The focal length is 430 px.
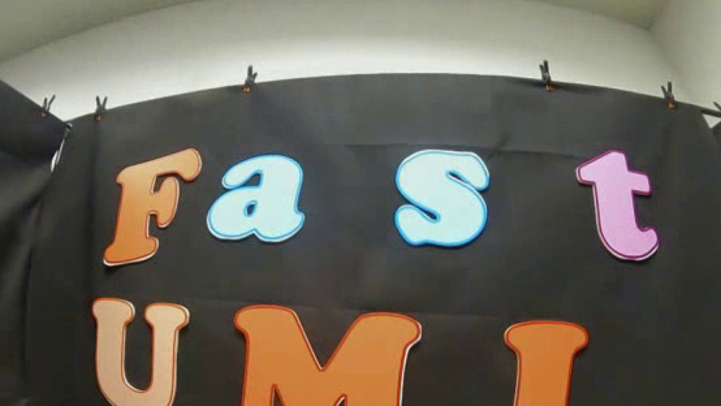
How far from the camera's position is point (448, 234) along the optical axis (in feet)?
2.607

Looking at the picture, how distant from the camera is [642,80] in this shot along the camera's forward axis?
1.277m

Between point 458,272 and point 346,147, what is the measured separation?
0.387 m

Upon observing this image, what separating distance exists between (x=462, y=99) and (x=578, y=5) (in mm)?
1159

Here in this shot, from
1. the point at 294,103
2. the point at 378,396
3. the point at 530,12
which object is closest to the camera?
the point at 378,396

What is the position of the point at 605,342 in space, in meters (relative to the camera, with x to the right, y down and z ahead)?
(0.473, 0.273, 0.653)

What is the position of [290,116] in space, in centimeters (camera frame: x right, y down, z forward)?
(-16.0, -23.7, 96.5)

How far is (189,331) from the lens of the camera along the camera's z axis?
2.442ft

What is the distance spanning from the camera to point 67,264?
2.662ft

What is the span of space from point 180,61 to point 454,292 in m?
1.355

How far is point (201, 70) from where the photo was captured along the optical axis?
1.361 metres

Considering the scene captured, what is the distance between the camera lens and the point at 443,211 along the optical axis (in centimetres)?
82.0

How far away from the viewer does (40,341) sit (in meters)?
0.738

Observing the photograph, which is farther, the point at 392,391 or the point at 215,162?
the point at 215,162

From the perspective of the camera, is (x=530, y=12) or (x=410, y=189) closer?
(x=410, y=189)

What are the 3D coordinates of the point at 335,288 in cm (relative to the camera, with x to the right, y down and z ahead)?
(-4.7, 17.9, 75.8)

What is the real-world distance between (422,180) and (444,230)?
0.438ft

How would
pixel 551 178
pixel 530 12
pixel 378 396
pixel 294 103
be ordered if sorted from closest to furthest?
pixel 378 396, pixel 551 178, pixel 294 103, pixel 530 12

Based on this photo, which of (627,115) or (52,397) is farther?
(627,115)

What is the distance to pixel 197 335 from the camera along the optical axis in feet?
2.424

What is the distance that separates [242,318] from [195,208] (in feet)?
0.992

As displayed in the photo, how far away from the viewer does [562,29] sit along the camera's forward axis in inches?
55.51

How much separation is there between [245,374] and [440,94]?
82.6 cm
